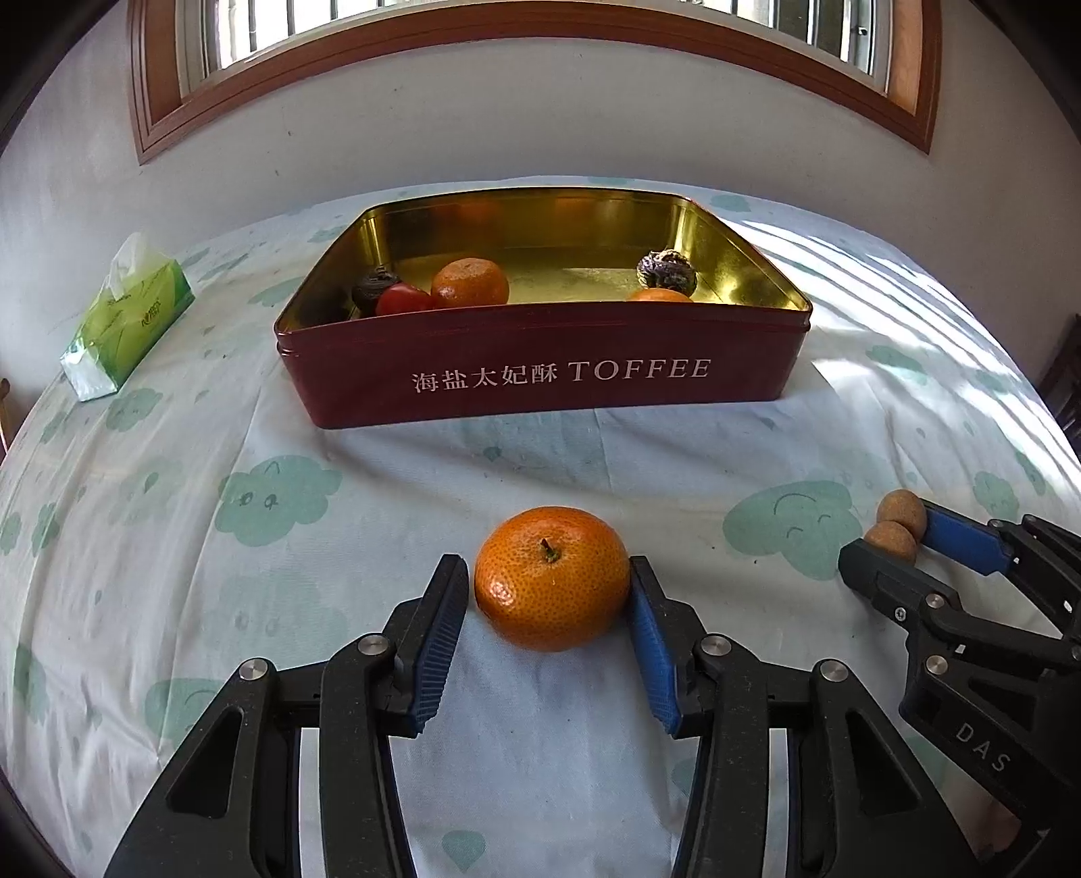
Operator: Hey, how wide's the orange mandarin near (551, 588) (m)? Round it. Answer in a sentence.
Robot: The orange mandarin near (551, 588) is approximately 0.04 m in width.
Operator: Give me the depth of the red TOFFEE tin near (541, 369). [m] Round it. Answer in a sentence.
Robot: Relative to the camera, the red TOFFEE tin near (541, 369) sits at a depth of 0.16 m.
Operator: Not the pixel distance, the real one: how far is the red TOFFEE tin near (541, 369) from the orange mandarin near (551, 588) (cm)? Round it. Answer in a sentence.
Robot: A string stretched from the red TOFFEE tin near (541, 369) to the orange mandarin near (551, 588) would measure 9 cm.
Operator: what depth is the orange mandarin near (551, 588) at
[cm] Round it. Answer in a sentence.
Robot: From the viewpoint of this photo, the orange mandarin near (551, 588) is 10 cm away.
